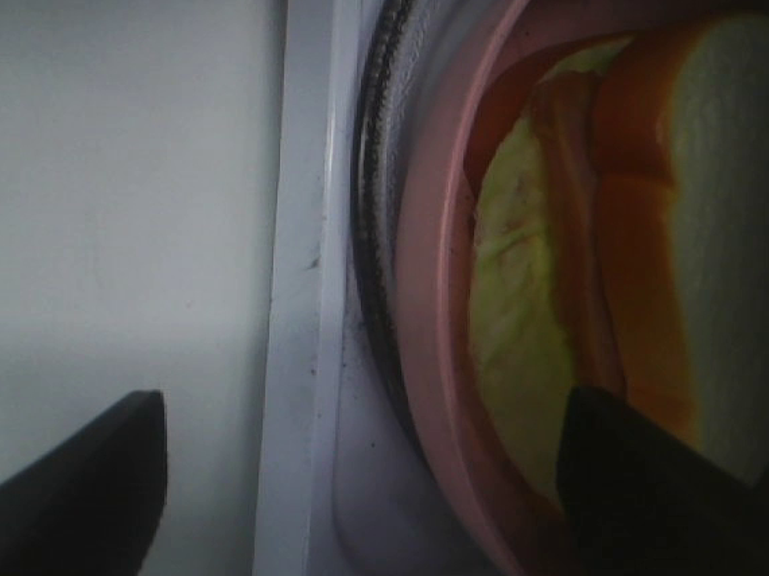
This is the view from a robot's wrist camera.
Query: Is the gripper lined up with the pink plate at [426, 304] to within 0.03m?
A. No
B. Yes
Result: B
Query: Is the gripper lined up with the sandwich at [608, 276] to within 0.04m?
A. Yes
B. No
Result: B
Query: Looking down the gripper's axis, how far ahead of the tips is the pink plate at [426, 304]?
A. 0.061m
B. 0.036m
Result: B
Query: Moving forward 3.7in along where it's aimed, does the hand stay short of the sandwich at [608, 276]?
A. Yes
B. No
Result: B
